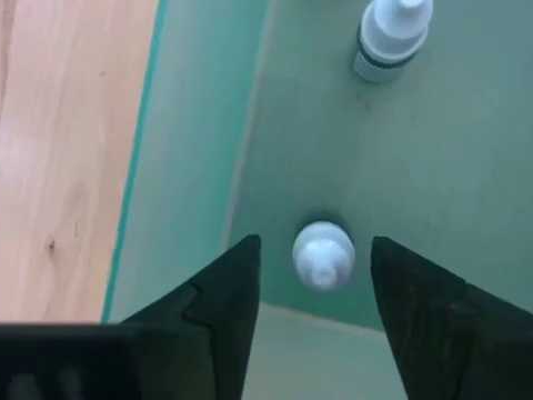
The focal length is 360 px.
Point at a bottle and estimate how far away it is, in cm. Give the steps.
Location: (392, 32)
Edge pixels: (357, 36), (422, 43)
Size in the image = sqrt((422 - 357)**2 + (43 - 36)**2) = 65 px
Real size ~ 1.8 cm
Depth = focal length * real size / size in the image = 360 * 1.8 / 65 = 10.0 cm
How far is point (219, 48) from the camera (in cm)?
13.2
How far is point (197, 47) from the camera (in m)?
0.133
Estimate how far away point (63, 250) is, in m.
0.145
